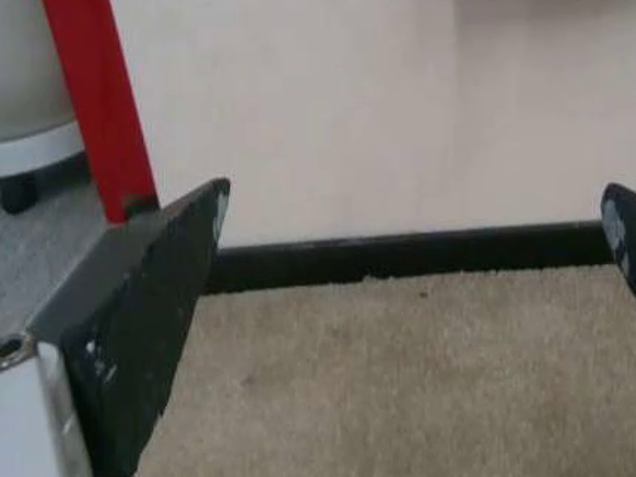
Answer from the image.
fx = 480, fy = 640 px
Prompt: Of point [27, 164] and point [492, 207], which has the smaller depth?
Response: point [492, 207]

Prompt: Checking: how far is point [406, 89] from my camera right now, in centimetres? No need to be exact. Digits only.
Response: 55

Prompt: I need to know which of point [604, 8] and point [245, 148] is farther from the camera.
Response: point [245, 148]

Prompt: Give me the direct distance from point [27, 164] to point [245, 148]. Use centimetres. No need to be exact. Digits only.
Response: 49

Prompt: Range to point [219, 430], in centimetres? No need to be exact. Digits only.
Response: 54

